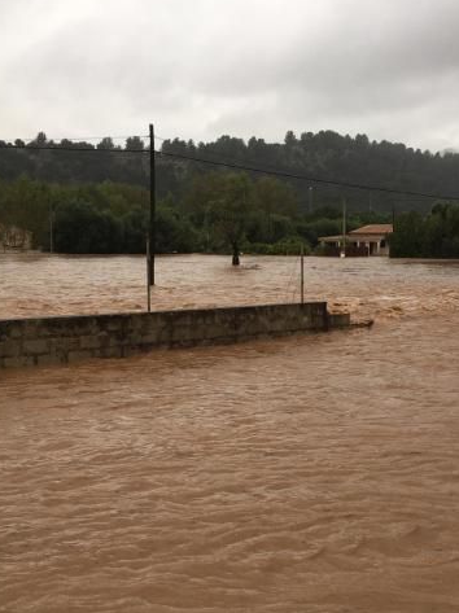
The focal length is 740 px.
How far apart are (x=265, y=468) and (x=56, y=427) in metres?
2.91

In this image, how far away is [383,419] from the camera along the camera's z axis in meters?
8.72

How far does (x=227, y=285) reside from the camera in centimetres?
3907

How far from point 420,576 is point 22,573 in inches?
94.2

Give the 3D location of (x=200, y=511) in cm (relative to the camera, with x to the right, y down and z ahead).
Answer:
(-22, 155, 555)

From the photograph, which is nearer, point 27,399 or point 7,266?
point 27,399

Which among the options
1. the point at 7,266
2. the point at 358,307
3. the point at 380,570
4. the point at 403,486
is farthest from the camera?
the point at 7,266

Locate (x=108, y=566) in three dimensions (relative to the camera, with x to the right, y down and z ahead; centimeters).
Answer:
(-75, 161, 454)

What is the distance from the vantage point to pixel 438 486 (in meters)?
6.03

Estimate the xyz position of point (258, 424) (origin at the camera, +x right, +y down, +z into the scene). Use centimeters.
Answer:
(34, 136, 849)

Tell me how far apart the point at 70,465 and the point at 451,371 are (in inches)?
307

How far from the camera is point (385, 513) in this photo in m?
5.41

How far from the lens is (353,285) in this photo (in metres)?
41.2

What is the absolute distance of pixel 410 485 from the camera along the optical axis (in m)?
6.09

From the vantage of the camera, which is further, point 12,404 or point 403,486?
point 12,404

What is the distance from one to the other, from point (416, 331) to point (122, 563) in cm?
1615

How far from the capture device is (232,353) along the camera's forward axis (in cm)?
1512

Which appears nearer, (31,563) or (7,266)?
(31,563)

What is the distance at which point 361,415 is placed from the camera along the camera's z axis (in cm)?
898

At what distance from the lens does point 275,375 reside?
483 inches

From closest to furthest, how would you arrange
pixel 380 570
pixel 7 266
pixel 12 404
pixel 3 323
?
pixel 380 570 < pixel 12 404 < pixel 3 323 < pixel 7 266

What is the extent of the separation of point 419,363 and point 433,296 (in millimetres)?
20428

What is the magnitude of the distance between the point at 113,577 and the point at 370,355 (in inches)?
427
